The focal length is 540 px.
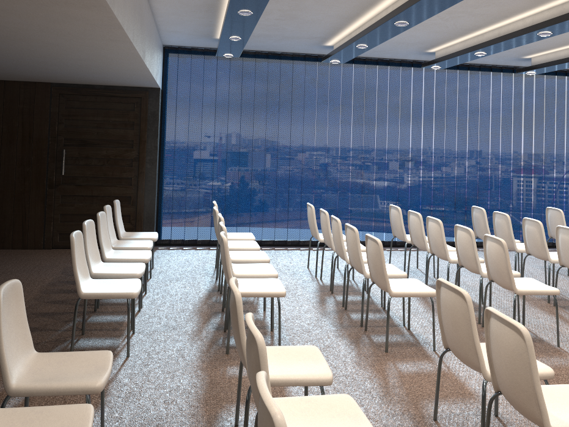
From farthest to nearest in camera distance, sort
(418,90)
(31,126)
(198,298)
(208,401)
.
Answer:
(418,90) → (31,126) → (198,298) → (208,401)

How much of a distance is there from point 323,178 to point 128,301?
508 centimetres

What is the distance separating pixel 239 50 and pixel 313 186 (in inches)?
107

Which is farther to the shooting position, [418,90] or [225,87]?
[418,90]

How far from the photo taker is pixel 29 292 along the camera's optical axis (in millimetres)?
5840

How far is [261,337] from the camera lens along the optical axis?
2.23 metres

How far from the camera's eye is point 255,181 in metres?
8.61

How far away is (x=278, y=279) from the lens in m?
4.81

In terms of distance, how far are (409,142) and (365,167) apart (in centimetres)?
89

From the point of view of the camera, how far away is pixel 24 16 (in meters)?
3.45

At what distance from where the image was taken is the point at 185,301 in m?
5.72

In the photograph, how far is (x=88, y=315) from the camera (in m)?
5.16

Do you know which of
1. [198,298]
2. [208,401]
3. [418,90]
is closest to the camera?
[208,401]

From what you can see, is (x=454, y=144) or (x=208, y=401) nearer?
(x=208, y=401)

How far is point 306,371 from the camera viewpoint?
9.72 feet

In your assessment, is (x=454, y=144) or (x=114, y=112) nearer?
(x=114, y=112)

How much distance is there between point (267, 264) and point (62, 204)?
4.11 metres

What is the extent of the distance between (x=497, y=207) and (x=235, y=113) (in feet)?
15.7

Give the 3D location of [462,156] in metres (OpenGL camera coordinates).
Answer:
(3.03, 0.98, -9.16)

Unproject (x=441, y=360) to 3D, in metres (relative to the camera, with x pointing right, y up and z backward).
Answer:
(0.95, -0.87, -3.46)

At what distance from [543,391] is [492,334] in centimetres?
45

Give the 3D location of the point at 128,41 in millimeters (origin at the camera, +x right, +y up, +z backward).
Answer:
(-1294, 1410, -4244)

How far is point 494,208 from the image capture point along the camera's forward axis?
369 inches
